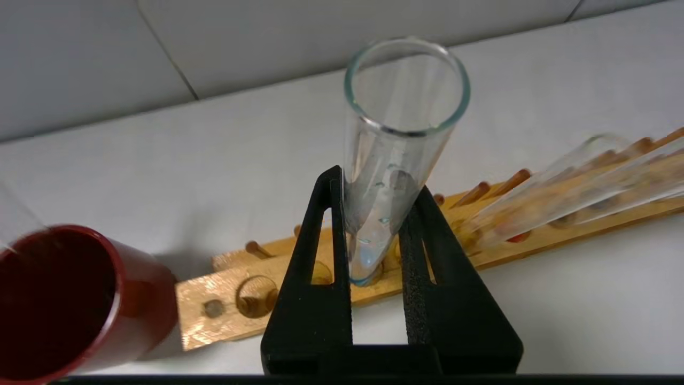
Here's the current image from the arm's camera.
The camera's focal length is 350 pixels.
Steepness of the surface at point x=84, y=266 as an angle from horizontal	82°
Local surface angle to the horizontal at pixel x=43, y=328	85°
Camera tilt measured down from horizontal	70°
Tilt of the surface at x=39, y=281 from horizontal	83°
